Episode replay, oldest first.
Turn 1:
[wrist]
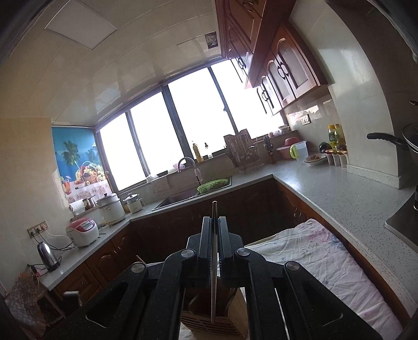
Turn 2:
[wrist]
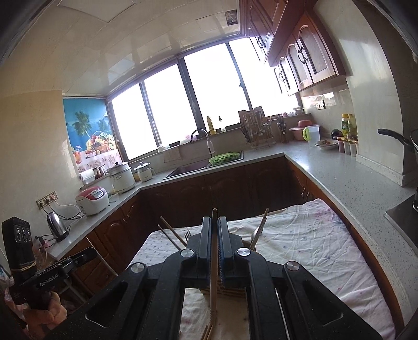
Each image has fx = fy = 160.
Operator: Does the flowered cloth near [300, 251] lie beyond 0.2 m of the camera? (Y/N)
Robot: Y
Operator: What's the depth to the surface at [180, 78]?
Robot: 1.78 m
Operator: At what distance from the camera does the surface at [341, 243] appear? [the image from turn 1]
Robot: 0.33 m
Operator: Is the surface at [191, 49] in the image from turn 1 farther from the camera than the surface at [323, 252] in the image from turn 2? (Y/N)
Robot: Y
